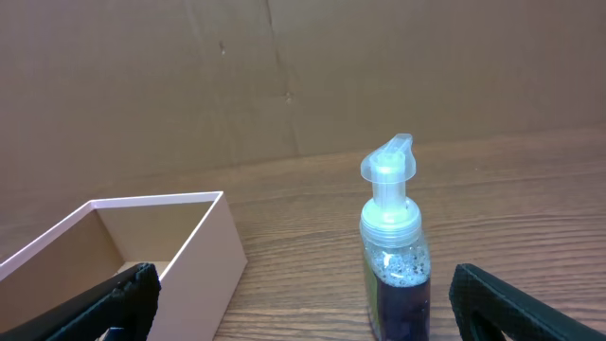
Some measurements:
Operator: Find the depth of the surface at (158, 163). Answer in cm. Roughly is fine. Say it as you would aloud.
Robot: sixty-nine centimetres
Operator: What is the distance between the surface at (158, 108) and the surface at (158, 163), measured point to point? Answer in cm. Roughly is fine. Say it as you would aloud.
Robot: thirteen centimetres
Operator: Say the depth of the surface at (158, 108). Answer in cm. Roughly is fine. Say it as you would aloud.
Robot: sixty-three centimetres
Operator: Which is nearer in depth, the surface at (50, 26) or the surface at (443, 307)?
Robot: the surface at (443, 307)
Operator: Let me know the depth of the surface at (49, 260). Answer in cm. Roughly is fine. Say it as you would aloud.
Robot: thirty-two centimetres
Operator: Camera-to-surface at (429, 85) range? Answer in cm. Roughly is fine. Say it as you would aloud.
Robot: fifty-five centimetres
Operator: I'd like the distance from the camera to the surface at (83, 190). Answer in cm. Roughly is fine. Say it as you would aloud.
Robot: seventy centimetres
